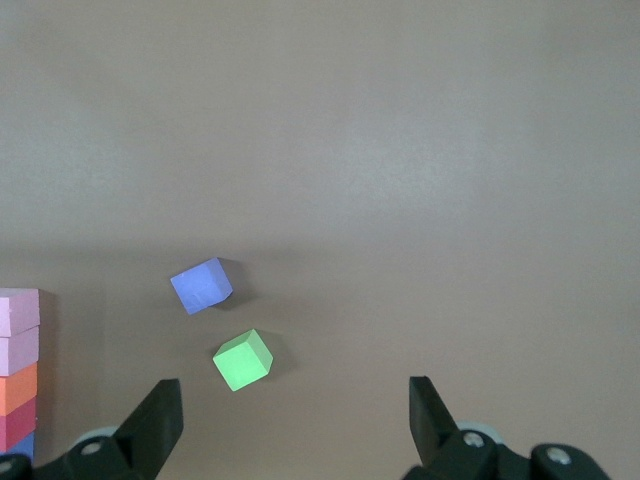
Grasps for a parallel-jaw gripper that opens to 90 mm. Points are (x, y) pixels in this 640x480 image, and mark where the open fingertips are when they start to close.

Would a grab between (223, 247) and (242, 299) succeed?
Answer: No

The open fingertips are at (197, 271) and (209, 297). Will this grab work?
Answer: No

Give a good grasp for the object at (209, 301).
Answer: [[192, 258], [214, 309]]

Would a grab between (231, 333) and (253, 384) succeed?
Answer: Yes

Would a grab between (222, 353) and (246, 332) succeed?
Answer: No

